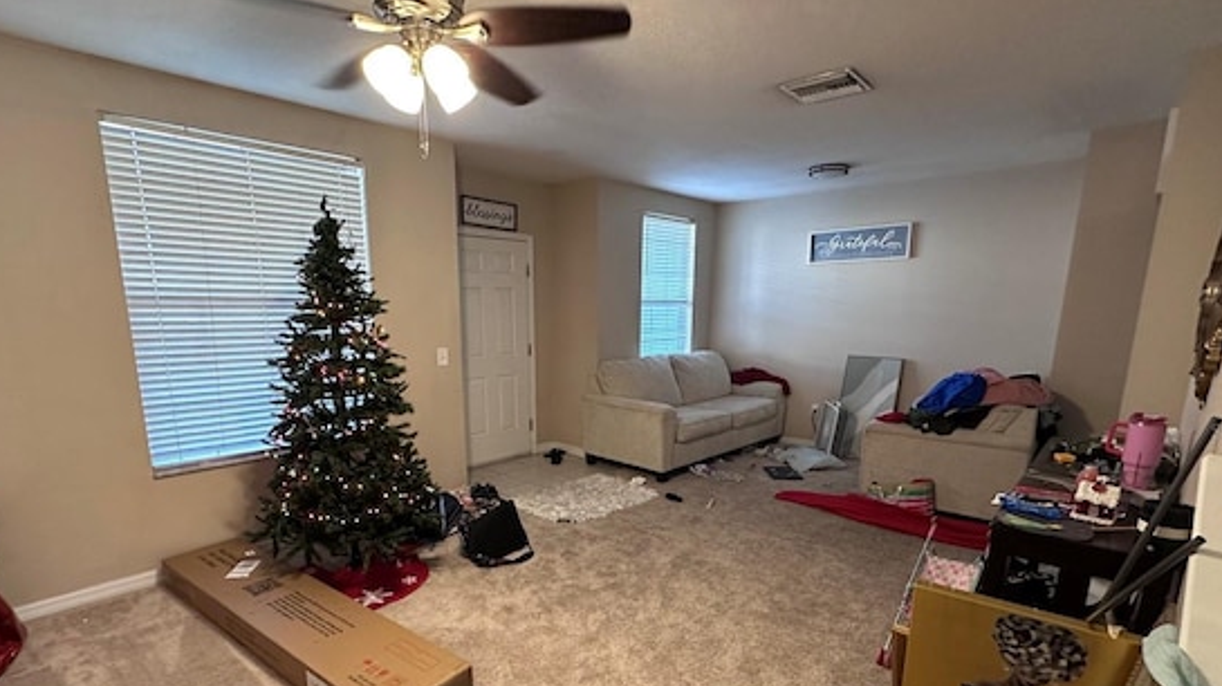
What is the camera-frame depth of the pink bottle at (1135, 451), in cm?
220.3
